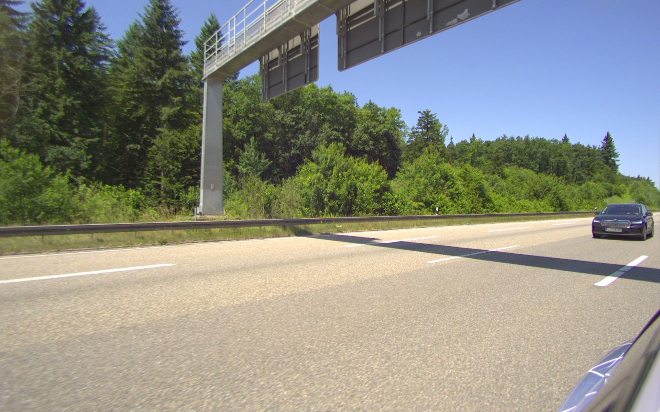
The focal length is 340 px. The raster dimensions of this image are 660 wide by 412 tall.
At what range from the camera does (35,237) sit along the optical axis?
36.3 ft

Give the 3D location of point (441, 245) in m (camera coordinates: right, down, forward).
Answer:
(4.16, 1.51, 12.28)

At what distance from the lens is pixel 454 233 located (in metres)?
17.5

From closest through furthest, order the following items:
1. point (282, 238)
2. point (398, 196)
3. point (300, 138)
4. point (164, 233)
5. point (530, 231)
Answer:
point (164, 233) → point (282, 238) → point (530, 231) → point (398, 196) → point (300, 138)

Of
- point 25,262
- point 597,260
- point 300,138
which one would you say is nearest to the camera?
point 25,262

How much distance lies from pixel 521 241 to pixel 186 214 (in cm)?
1392

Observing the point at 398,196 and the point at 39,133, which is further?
the point at 39,133

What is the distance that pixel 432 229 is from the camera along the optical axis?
20602 millimetres

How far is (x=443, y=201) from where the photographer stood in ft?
104

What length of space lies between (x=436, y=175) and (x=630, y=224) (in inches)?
731

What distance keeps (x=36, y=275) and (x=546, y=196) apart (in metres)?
60.9

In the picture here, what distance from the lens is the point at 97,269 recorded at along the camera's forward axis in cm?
770

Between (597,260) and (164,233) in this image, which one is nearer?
(597,260)

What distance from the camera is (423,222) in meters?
23.6

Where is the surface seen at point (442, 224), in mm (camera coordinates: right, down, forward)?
(8524, 1533, 24829)

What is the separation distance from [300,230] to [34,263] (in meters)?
10.4

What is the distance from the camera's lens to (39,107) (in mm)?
31075

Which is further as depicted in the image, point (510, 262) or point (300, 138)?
point (300, 138)

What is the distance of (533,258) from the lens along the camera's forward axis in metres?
9.49

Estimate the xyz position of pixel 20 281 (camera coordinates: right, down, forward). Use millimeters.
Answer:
(-5805, 1462, 6501)

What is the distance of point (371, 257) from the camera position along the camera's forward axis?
9.49 meters

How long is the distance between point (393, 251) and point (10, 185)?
52.8 feet

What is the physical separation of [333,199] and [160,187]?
22.9 metres
